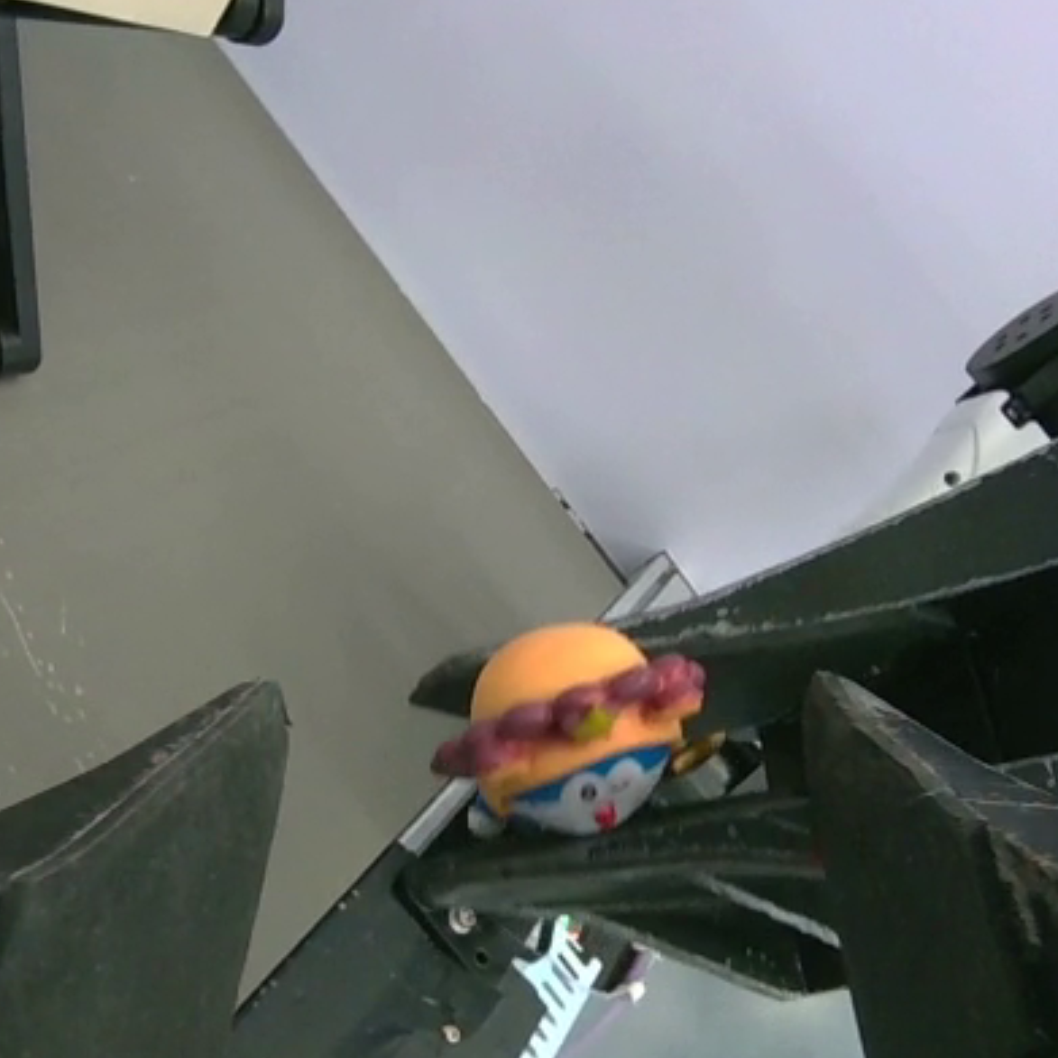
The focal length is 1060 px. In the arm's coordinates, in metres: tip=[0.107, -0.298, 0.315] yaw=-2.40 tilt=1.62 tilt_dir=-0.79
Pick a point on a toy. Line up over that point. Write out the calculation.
Toy: at (575, 718)
Going straight down, the gripper lands at: (539, 706)
Offset right in the image ≈ 0.001 m
Offset up in the image ≈ -0.005 m
Image right, in the arm's axes = (cos(yaw), sin(yaw)) = (cos(-2.40), sin(-2.40)) = (-0.737, -0.675)
Image up, in the arm's axes = (-sin(yaw), cos(yaw)) = (0.675, -0.737)
Move = offset right × image right + offset up × image up = 0.001 × (-0.737, -0.675) + (-0.005) × (0.675, -0.737) = (-0.004, 0.003) m
Target = tip + move = (0.107, -0.298) + (-0.004, 0.003) = (0.103, -0.295) m
Length of the move = √((-0.004)² + 0.003²) = 0.005 m
Lined up to begin with (within 0.02 m)? 0.005 < 0.02, so yes
